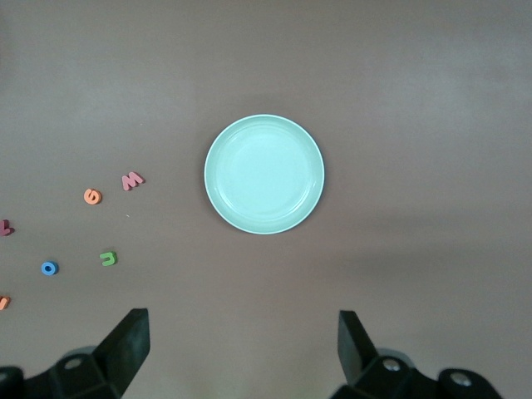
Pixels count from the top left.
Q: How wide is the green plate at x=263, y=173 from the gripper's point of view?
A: 0.200 m
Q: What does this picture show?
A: It shows an empty turquoise plate and some small colourful letter-like pieces on a grey surface, with black gripper parts at the bottom.
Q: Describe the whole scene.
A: A round, pale turquoise plate sits empty on a plain grey surface. Several small colourful pieces, some shaped like letters, are scattered to its left. Two black gripper parts reach in from the bottom edge.
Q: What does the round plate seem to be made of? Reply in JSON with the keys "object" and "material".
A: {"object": "plate", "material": "probably plastic"}
